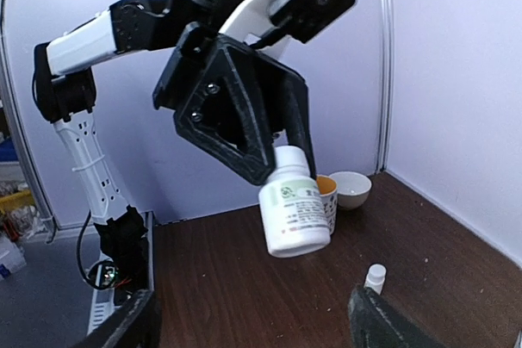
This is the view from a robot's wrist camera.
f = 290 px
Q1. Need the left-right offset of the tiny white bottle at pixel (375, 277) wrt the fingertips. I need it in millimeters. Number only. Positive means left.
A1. -203

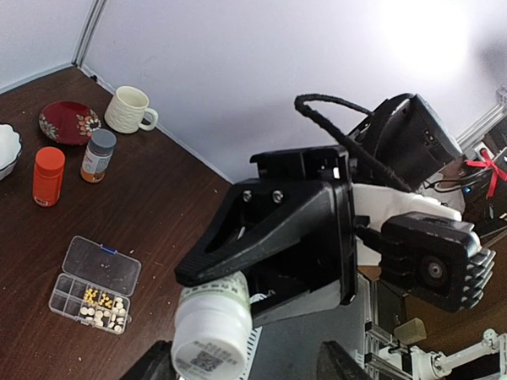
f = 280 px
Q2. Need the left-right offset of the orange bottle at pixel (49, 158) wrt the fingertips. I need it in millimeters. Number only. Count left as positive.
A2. 320

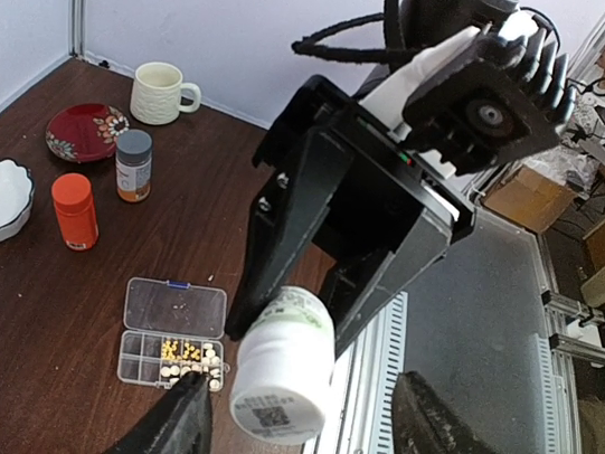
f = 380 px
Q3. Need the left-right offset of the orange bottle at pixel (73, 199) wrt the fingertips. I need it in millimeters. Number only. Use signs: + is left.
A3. 276

